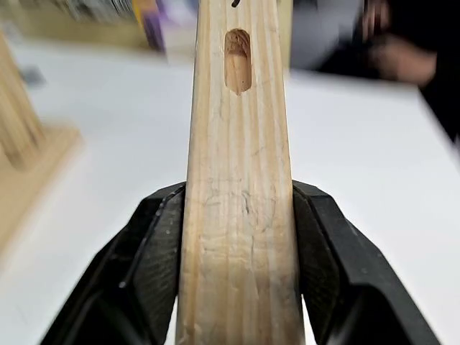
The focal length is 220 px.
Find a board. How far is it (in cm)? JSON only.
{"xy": [240, 296], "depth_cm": 6.9}
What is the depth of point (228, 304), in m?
0.07
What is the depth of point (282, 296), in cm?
6.9
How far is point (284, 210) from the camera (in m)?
0.08
